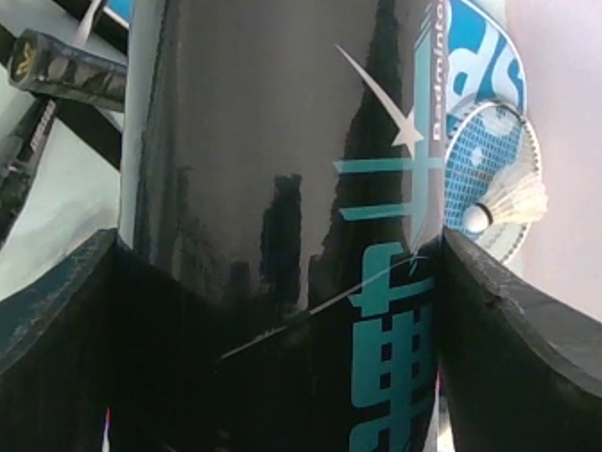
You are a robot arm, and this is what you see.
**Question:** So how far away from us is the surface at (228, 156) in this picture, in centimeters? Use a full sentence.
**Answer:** From where the picture was taken, the surface at (228, 156) is about 11.4 cm away.

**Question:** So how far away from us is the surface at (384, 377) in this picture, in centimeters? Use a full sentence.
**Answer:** From where the picture was taken, the surface at (384, 377) is about 12.2 cm away.

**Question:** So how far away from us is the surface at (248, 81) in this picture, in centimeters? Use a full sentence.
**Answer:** From where the picture was taken, the surface at (248, 81) is about 11.3 cm away.

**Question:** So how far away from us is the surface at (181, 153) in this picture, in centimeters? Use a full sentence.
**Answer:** From where the picture was taken, the surface at (181, 153) is about 11.7 cm away.

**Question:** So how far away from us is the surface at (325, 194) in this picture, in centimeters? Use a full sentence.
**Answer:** From where the picture was taken, the surface at (325, 194) is about 11.5 cm away.

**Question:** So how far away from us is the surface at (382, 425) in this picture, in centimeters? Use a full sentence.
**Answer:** From where the picture was taken, the surface at (382, 425) is about 12.3 cm away.

